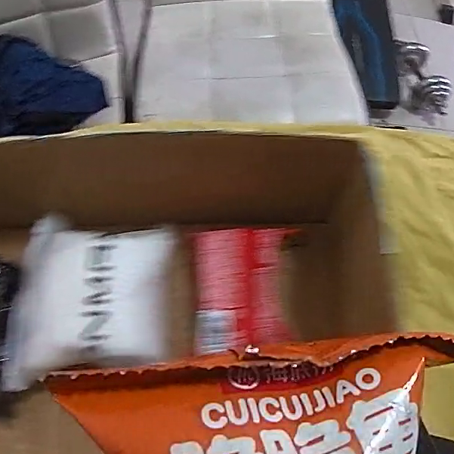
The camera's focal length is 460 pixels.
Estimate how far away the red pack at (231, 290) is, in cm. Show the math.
Real size ≈ 5.7 cm
Opposite edges: (197, 292), (279, 289)
Size in pixels = √((279 − 197)² + (292 − 289)²) = 82 px
Distance from the camera = focal length × real size ÷ size in pixels = 460 × 5.7 ÷ 82 = 32.0 cm
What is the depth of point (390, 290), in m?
0.239
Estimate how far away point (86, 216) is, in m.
0.338
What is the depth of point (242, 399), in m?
0.080
